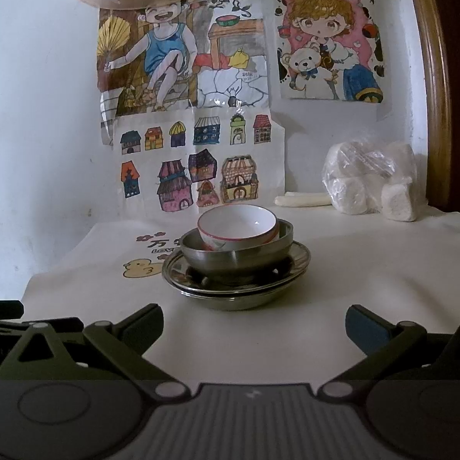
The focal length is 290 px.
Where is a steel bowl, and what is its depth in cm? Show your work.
Position in the image: (235, 265)
Edges: (185, 257), (290, 246)
Size in the image = sqrt((290 - 185)**2 + (257 - 246)**2) = 106 px
Physical size ~ 10.7 cm
Distance = focal length * physical size / size in the image = 290 * 10.7 / 106 = 29.3 cm
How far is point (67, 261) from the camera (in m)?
0.411
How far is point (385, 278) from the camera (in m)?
0.313
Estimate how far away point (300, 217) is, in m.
0.548
